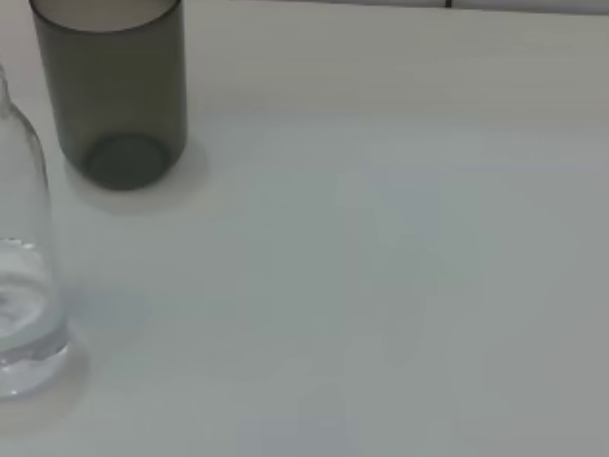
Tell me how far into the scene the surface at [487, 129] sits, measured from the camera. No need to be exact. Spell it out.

Fifty-eight centimetres.

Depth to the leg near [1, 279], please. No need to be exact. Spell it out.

Not in view.

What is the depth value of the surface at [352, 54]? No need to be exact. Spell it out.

Sixty-three centimetres.

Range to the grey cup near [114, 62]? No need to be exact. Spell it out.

Forty-nine centimetres.

